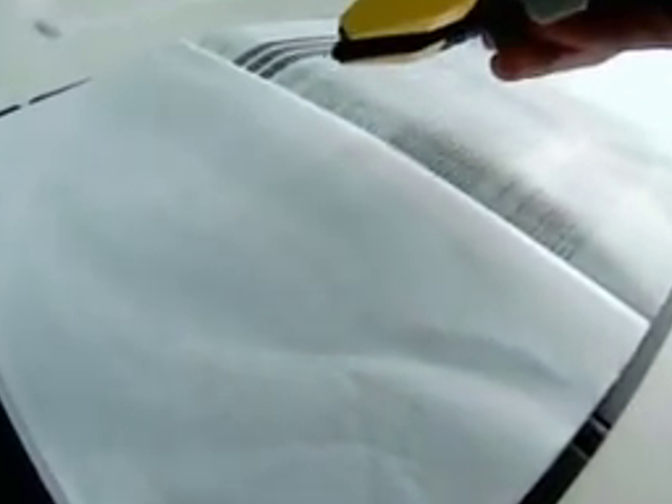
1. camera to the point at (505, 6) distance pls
0.196 meters
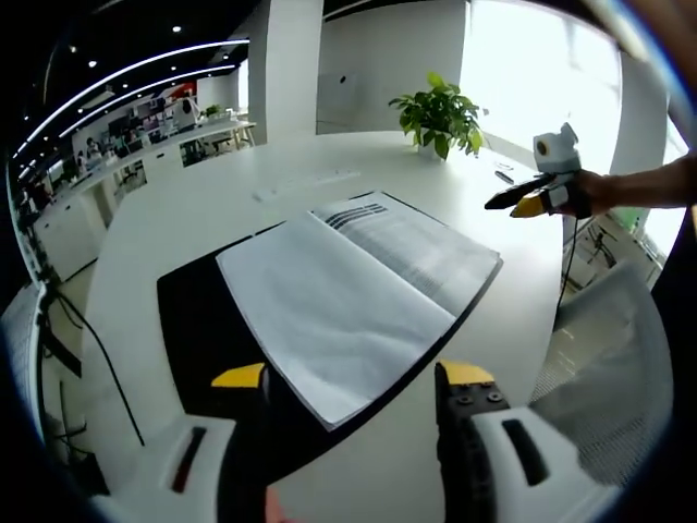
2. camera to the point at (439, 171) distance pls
0.711 meters
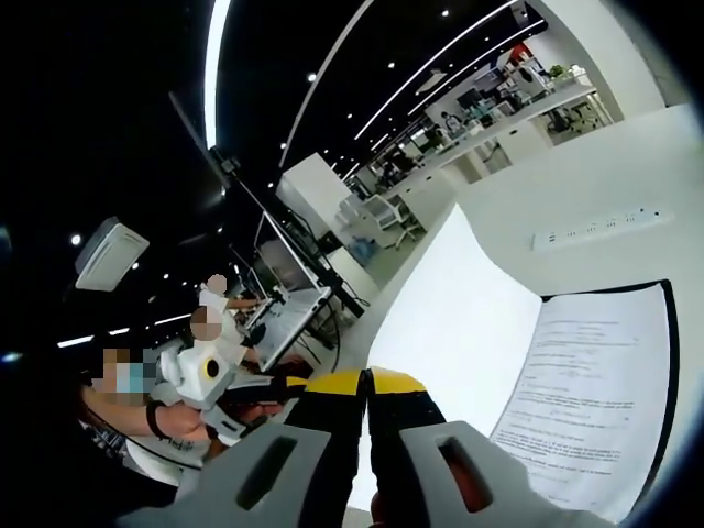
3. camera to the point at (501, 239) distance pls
0.440 meters
